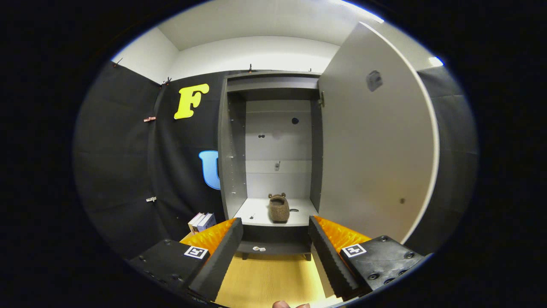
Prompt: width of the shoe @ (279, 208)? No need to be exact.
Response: 8 cm

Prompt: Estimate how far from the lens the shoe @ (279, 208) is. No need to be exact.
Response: 49 cm

